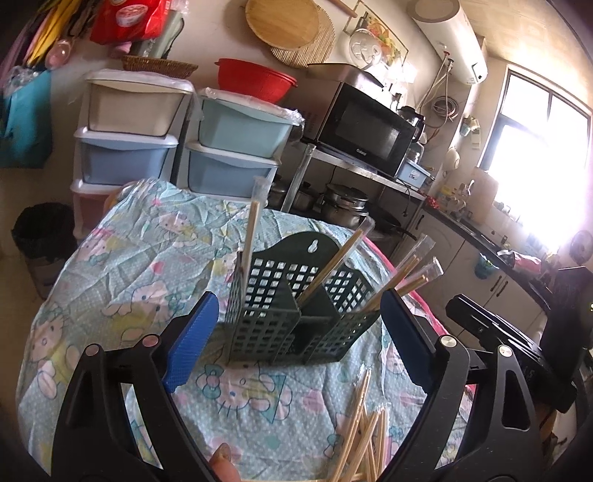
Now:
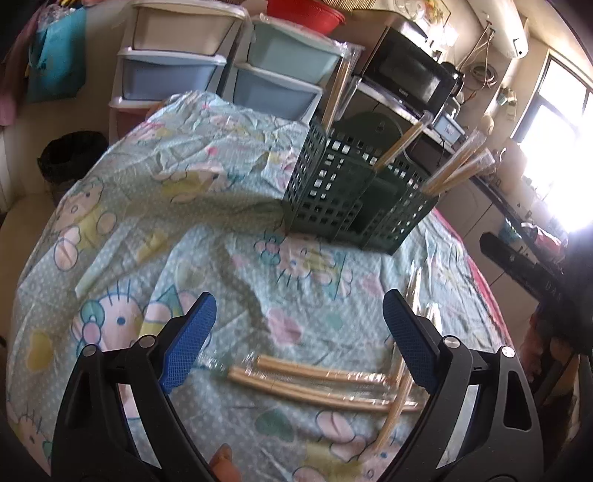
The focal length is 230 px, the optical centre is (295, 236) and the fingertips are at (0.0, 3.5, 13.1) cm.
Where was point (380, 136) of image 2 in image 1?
[314, 255]
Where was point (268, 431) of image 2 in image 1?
out of view
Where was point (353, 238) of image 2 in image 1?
[294, 358]
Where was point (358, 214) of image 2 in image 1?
[293, 342]
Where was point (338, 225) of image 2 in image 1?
[275, 353]
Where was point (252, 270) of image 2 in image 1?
[195, 406]
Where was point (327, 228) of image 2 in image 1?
[265, 355]
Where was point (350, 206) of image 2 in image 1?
[282, 339]
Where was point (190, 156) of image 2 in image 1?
[136, 277]
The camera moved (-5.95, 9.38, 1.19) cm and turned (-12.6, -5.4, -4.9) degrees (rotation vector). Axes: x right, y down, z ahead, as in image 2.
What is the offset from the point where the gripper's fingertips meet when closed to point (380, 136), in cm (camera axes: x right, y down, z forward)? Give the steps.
In image 1: (314, 255)
Lens distortion: too large to triangulate
Depth by eye ~ 26.2 cm
Right of the camera ~ 11.0 cm
Down from the camera ~ -12.9 cm
From the fingertips = (right, down, depth) - fingertips = (11.0, -12.9, 26.2) - (0.0, 3.5, 13.1) = (11.0, -16.4, 13.1) cm
Between the fingers? no
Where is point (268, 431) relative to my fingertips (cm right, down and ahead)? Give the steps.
In image 1: out of view, so can't triangulate
Depth by eye ~ 11.1 cm
Right of the camera ~ -1.8 cm
Down from the camera ~ 13.0 cm
From the fingertips = (right, down, depth) - fingertips = (-1.8, 13.0, 11.1) - (0.0, 3.5, 13.1) = (-1.8, 9.5, -2.0) cm
Between the fingers? no
